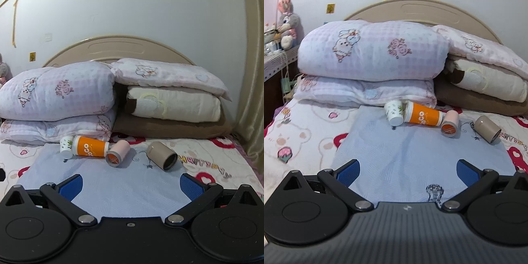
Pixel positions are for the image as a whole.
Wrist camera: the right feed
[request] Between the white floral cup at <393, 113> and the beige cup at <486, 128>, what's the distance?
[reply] About 36.3 cm
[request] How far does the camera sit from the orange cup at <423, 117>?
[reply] About 54.3 cm
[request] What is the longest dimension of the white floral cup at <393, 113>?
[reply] About 10.0 cm
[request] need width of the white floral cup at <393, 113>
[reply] About 6.7 cm
